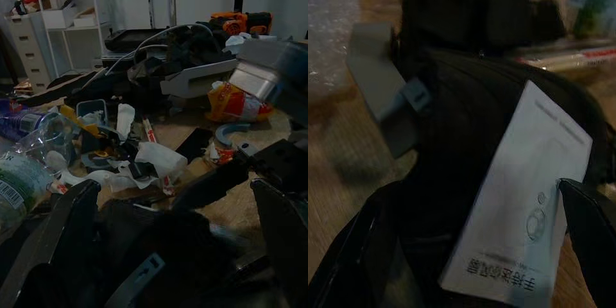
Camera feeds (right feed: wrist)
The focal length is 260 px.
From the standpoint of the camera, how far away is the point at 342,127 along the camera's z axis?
0.17 meters

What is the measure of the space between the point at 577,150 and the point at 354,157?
0.13m

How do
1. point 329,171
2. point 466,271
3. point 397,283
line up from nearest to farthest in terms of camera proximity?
1. point 466,271
2. point 397,283
3. point 329,171

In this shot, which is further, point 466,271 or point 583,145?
point 583,145

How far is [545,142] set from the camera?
4.24 inches

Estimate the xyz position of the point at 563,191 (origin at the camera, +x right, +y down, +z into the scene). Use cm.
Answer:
(4.1, 1.5, 10.5)

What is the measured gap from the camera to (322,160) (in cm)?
16.2

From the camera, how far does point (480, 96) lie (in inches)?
3.84

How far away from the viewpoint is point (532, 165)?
10.2 cm

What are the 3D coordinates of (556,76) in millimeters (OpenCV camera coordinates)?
(45, -37, 123)

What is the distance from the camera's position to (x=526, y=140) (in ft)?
0.33

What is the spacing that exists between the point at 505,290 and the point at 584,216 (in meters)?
0.04

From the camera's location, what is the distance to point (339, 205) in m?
0.14

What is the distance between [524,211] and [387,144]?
59 millimetres

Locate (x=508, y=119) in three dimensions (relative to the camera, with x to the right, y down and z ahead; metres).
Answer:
(0.017, -0.013, 0.098)

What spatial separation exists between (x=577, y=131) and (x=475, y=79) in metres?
0.06

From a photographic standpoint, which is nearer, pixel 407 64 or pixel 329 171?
pixel 407 64

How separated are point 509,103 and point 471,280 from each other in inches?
2.56

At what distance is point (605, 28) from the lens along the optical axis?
15.5cm

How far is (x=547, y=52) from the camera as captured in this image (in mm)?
157

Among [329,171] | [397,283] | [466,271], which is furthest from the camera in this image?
[329,171]

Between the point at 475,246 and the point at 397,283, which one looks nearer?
the point at 475,246

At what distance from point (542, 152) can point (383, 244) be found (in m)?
0.07
